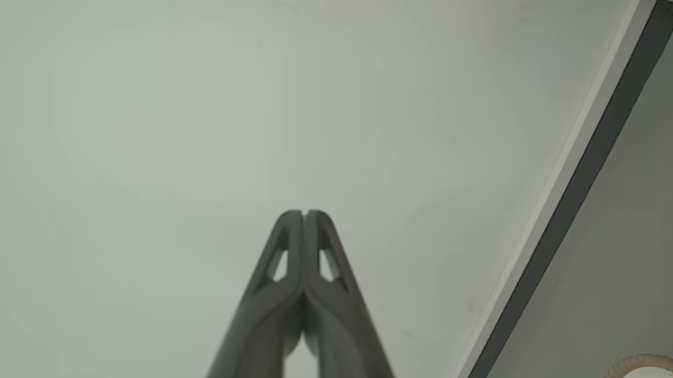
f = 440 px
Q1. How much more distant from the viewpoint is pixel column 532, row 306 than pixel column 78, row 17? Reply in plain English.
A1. It's 11.6 inches farther away.

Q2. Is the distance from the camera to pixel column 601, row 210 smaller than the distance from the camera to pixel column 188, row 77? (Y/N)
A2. N

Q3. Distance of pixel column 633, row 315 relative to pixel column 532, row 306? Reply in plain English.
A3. Around 7.9 inches, point to point.

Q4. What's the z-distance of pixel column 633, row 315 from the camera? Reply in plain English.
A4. Roughly 22.9 inches from the viewpoint.

